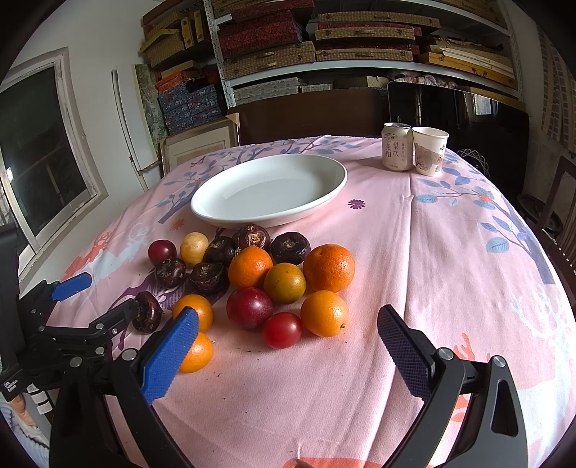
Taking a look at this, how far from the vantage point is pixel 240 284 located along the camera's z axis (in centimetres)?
19.7

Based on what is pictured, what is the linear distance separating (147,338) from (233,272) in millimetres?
123

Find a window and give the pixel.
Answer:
(39, 151)

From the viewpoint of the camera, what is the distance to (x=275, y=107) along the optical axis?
1.081 metres

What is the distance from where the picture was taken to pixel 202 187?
372 mm

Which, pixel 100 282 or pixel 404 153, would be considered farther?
pixel 404 153

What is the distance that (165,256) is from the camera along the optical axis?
25.2cm

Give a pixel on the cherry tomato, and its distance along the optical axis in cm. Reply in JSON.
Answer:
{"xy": [282, 330], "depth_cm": 15.4}

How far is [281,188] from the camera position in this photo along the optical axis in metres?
0.376

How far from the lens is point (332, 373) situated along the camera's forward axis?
0.138 meters

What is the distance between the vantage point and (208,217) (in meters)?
0.269

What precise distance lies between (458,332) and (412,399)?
0.070 meters

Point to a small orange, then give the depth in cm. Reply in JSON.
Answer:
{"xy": [196, 352], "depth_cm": 14.5}

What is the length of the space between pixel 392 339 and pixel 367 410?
0.068 metres

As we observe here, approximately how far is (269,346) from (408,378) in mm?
120

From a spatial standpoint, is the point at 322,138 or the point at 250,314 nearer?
the point at 250,314

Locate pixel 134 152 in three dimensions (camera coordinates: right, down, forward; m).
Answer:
(-1.058, -0.636, 1.145)

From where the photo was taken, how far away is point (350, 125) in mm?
1034

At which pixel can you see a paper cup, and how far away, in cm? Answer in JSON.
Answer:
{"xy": [429, 151], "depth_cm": 30.7}

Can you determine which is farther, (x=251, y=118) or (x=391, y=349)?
(x=251, y=118)

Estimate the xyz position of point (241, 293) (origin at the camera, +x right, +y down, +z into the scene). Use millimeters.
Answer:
(-38, 39, 172)
